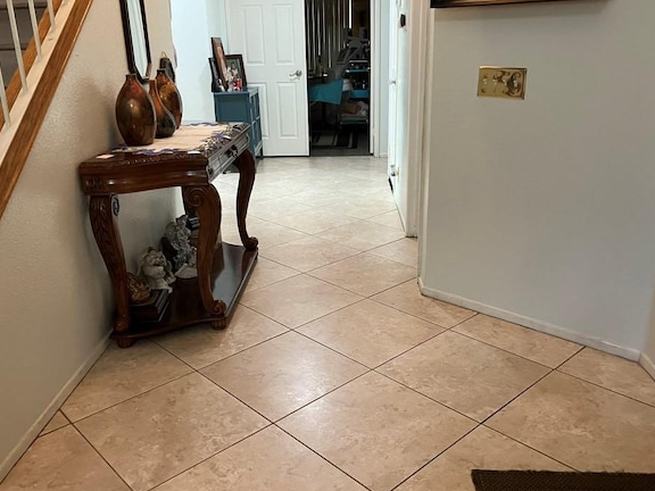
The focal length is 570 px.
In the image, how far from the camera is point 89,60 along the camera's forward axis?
233 centimetres

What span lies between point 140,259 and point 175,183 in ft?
2.00

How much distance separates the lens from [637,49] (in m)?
1.97

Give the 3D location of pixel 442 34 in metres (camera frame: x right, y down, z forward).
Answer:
(0.50, -0.91, 2.45)

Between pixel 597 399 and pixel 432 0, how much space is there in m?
1.72

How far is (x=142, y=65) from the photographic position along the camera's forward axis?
2984mm

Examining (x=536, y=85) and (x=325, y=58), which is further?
(x=325, y=58)

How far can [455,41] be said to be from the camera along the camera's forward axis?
95.3 inches

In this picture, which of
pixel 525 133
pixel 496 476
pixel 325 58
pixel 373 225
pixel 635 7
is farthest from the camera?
pixel 325 58

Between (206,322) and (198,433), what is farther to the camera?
(206,322)

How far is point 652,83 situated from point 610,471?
4.24 ft

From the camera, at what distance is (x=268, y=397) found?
2.06m

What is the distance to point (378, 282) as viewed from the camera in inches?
120

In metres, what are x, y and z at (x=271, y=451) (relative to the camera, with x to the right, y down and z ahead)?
(-0.18, 0.65, 1.77)

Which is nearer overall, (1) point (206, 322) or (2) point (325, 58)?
(1) point (206, 322)

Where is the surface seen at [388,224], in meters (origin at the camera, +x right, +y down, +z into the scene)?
(0.43, -0.15, 4.03)

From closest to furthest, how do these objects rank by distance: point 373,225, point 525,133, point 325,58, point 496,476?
point 496,476, point 525,133, point 373,225, point 325,58

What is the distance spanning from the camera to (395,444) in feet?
5.87

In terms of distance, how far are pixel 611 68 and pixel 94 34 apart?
2046 mm

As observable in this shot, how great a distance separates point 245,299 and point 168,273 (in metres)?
0.40

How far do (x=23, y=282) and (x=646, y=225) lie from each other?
7.16 feet

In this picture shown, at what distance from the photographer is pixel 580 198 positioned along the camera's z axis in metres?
2.23

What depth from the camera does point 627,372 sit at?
7.10ft
